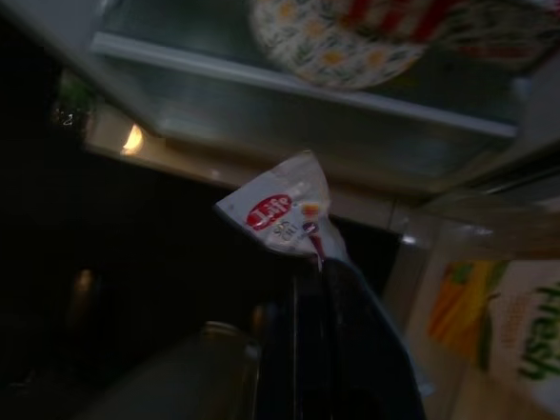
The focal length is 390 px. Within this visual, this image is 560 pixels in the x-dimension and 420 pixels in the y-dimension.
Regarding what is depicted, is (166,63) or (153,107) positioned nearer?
(166,63)

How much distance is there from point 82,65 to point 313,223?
0.322 meters

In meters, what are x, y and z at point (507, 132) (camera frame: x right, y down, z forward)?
(0.188, -0.064, 0.310)

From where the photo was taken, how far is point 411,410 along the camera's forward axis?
0.200ft

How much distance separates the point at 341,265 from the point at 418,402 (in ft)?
0.146

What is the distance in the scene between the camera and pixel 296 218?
0.432 feet

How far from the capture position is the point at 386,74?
313mm

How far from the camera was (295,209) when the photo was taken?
13.4 centimetres

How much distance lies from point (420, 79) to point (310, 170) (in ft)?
0.737

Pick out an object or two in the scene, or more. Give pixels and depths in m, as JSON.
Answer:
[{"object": "small white sachet", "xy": [277, 210], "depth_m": 0.135}]

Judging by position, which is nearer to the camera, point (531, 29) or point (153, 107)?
point (531, 29)

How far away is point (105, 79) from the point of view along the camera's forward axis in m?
0.382

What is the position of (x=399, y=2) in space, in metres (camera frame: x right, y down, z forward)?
(0.086, -0.149, 0.272)

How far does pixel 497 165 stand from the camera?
0.342 metres

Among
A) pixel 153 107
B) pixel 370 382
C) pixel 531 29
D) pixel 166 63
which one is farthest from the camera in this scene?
pixel 153 107

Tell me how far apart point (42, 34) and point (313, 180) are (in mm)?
283

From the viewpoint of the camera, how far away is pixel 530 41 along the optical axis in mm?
272

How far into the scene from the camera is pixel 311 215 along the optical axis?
132 mm
